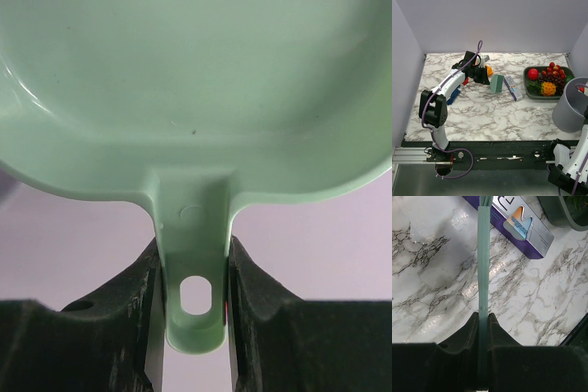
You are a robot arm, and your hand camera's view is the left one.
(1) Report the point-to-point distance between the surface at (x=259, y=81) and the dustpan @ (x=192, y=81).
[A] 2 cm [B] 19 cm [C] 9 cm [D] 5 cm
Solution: A
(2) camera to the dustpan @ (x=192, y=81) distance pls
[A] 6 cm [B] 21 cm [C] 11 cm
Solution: C
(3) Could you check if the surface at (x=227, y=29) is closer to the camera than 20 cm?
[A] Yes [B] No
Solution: A
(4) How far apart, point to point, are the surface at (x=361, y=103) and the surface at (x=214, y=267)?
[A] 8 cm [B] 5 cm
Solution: A
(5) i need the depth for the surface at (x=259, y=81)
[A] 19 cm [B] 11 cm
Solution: B
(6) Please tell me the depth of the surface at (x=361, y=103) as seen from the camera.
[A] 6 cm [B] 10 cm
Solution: B
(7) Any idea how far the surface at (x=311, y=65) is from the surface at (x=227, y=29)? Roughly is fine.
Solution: 3 cm
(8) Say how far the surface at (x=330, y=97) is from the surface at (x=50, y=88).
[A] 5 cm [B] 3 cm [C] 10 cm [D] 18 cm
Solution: C
